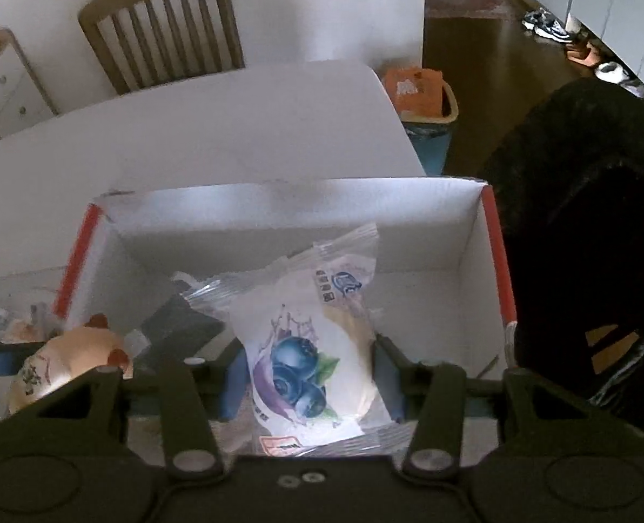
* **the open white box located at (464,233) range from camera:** 276 mm
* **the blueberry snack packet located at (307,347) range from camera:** 131 mm
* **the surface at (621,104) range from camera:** 386 mm
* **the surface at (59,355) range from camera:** 143 mm
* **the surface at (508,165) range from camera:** 574 mm
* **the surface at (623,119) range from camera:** 379 mm
